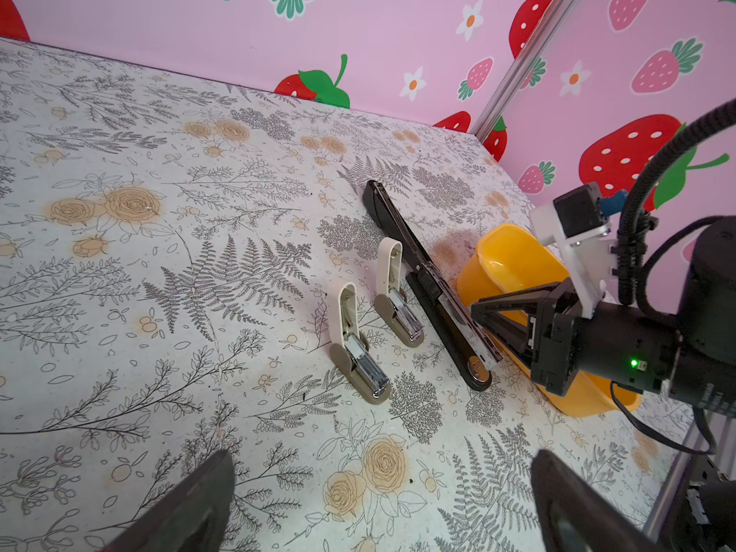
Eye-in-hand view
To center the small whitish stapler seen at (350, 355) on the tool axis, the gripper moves 0.029 meters left and 0.084 meters down.
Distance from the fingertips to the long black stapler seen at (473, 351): 0.275 meters.
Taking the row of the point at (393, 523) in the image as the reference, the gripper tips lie above it.
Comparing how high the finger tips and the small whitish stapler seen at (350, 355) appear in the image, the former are lower.
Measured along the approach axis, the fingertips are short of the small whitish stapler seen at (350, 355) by 0.159 meters.
